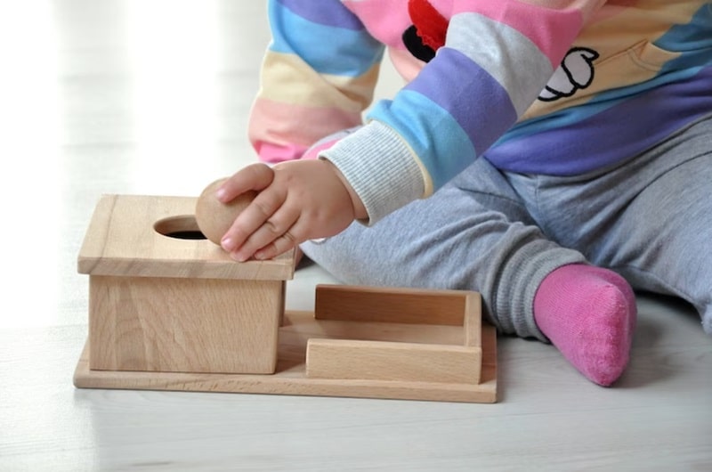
Please work out how wide the pink sock at x=588, y=319 is.
~0.061 m
Find the true width of the ribbed cuff at x=378, y=169.
~0.055 m
What's the range from the camera to the wooden box at x=252, y=327?
~1.158 m
What's your best estimate of how long the box lid at x=163, y=243 is?
~0.127 m
From the image, estimate how long the wooden box at x=252, y=327 really is.
~0.263 m
